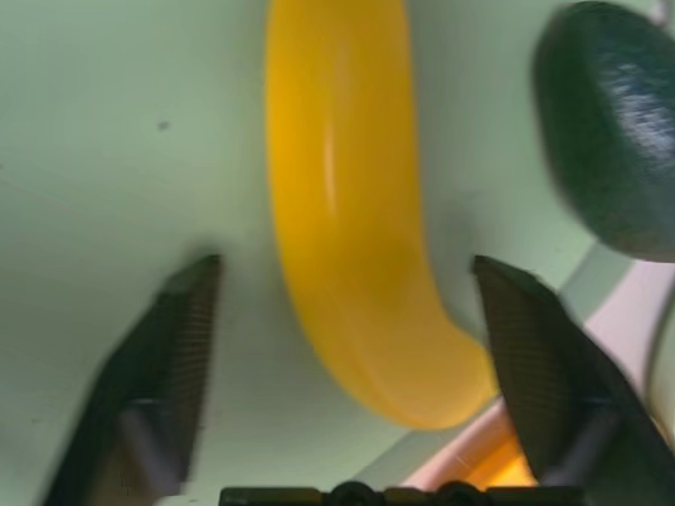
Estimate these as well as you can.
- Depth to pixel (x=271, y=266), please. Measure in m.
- 0.138 m from the camera.
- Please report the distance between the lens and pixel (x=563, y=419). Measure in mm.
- 91 mm or so.
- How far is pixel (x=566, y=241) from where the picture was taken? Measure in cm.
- 19.3 cm, roughly.
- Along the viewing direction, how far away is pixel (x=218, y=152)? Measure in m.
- Maybe 0.121 m.
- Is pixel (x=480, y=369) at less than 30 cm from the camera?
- Yes.
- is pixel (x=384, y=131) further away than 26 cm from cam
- No.
